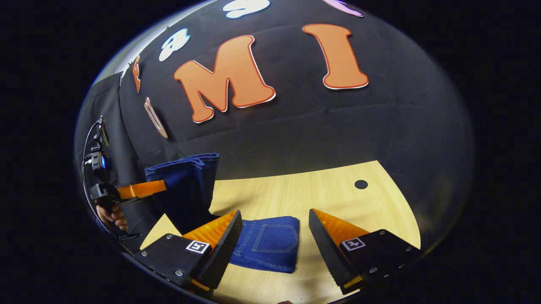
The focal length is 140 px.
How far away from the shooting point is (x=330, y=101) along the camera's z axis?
15.17 inches

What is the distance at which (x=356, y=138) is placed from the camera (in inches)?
18.00

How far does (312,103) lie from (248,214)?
0.490m

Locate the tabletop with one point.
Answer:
(321, 194)

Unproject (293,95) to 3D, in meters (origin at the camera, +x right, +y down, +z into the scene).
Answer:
(0.071, -0.219, 0.394)

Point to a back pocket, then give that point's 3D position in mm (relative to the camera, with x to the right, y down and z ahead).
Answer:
(277, 234), at (15, 258, 329)

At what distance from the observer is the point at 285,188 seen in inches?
21.39

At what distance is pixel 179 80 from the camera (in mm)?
382

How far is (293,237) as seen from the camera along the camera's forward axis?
0.308 meters

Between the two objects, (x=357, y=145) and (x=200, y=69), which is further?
(x=357, y=145)

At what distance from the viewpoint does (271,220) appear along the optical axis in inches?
15.31

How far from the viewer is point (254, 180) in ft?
2.160

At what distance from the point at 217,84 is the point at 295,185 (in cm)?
53.7

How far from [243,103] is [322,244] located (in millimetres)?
475

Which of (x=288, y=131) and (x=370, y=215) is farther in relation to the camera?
(x=288, y=131)

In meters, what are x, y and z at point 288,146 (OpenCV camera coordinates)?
(0.067, -0.041, 0.529)

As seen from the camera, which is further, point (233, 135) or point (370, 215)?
point (233, 135)

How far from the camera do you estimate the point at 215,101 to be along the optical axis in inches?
17.22

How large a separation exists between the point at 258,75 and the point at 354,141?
1.464 feet
